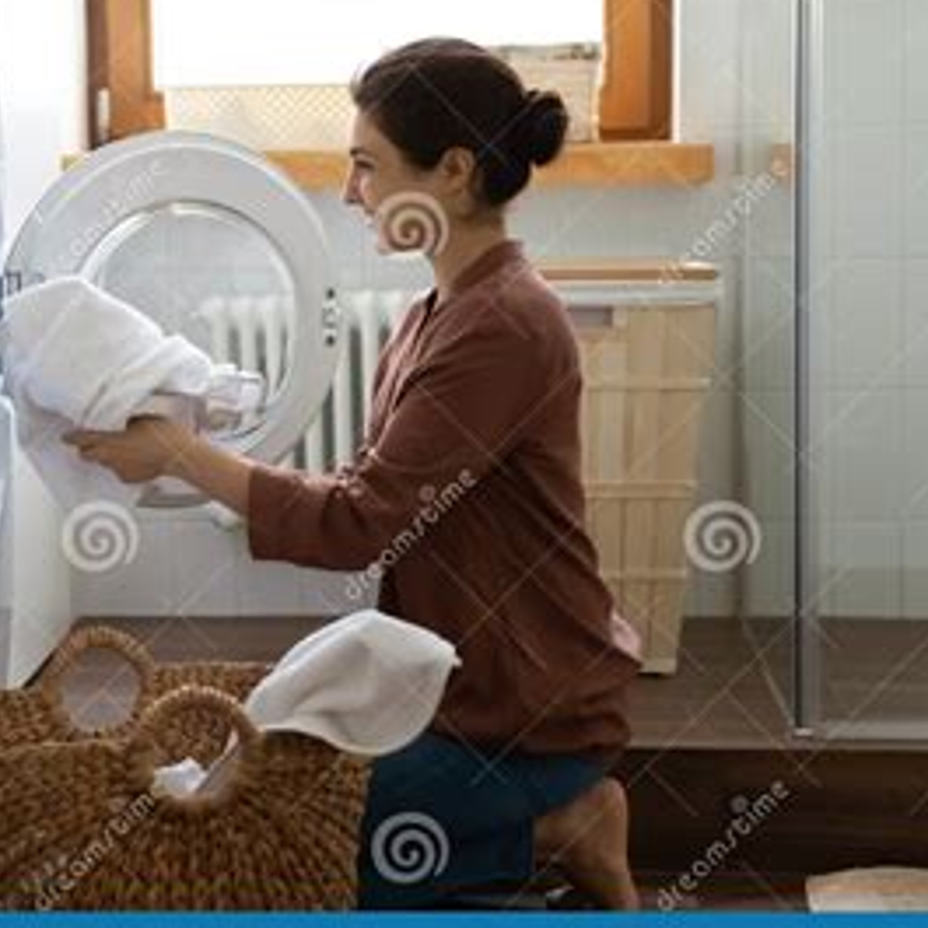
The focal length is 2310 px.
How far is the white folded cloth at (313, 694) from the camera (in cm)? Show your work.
Edge pixels: (154, 791), (450, 643)
Physical size ≈ 28.6 cm
Size in the image = √((450 − 154)² + (791 − 643)²) = 331 px
Depth = focal length × physical size ÷ size in the image = 2310 × 28.6 ÷ 331 = 199.6 cm
